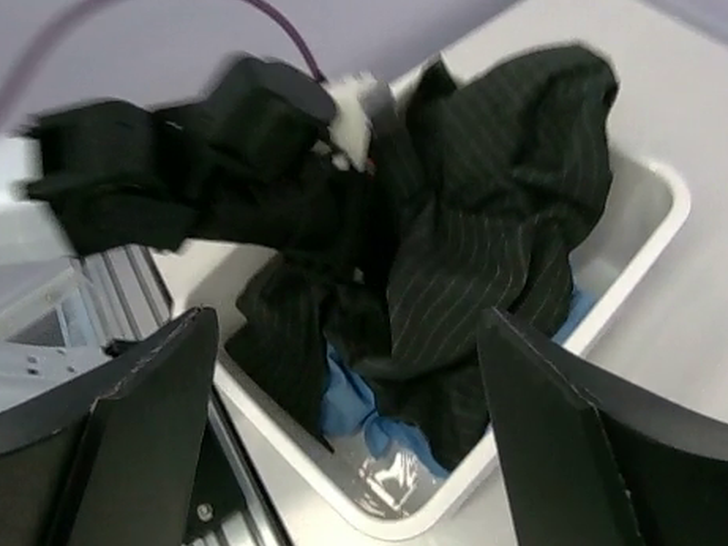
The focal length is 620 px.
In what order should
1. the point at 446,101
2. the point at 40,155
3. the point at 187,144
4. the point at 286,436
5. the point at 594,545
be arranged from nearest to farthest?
the point at 594,545
the point at 40,155
the point at 187,144
the point at 286,436
the point at 446,101

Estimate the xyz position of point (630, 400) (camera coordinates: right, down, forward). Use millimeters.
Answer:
(38, 18, 89)

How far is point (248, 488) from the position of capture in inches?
23.23

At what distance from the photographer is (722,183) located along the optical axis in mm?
627

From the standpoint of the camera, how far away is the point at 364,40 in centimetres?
78.4

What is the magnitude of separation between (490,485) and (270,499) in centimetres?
20.2

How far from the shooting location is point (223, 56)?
693 millimetres

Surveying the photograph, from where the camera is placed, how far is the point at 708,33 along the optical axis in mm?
750

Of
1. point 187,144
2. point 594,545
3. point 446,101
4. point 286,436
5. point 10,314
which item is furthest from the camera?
point 10,314

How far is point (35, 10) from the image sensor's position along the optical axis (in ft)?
1.826

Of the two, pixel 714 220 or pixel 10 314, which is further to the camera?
pixel 10 314

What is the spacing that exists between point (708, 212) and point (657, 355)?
16.6 cm

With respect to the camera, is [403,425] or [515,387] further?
[403,425]

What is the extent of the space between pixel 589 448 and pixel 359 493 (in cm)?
48.8

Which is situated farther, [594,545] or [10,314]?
[10,314]

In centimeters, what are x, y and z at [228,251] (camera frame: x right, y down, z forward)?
(-12.1, -1.9, 55.0)

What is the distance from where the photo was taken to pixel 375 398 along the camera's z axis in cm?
49.8

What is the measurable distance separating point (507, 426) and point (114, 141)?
275 mm

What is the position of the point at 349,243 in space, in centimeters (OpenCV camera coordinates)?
(-1.0, -2.1, 44.8)

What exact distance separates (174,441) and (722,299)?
583 mm

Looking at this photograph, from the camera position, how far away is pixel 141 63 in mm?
651

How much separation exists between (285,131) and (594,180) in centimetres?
23.2

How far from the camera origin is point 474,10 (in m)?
0.847
